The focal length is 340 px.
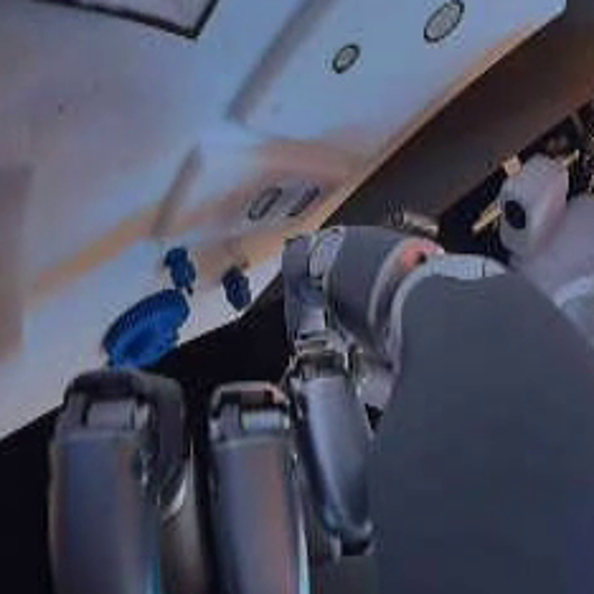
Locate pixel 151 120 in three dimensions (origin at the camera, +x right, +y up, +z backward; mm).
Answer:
(-52, 48, -111)

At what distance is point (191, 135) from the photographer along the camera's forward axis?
0.129m

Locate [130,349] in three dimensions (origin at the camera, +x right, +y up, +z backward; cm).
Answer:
(-11.6, -2.5, -22.6)

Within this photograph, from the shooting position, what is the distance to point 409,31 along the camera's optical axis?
12.3 cm

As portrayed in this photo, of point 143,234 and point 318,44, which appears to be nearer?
point 318,44

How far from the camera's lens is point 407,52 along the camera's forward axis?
0.445 feet

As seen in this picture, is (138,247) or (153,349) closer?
(138,247)

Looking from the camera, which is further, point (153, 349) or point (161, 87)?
point (153, 349)

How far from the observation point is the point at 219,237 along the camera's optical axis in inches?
8.10

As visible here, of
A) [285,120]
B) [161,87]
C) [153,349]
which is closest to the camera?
[161,87]

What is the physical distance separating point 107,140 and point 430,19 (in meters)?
0.126

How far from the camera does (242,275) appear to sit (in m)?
0.270

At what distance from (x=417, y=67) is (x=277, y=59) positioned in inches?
3.10

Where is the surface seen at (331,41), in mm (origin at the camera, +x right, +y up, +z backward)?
(8, 74, -113)

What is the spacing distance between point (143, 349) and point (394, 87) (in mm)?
200

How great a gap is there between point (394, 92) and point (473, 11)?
53 millimetres

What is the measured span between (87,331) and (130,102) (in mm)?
134

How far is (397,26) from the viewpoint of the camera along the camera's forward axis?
0.387 feet

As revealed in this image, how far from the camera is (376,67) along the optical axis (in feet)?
0.449

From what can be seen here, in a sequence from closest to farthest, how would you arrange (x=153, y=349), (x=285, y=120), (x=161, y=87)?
(x=161, y=87), (x=285, y=120), (x=153, y=349)

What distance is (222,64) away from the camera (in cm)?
10.8

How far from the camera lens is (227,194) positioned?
0.553 feet
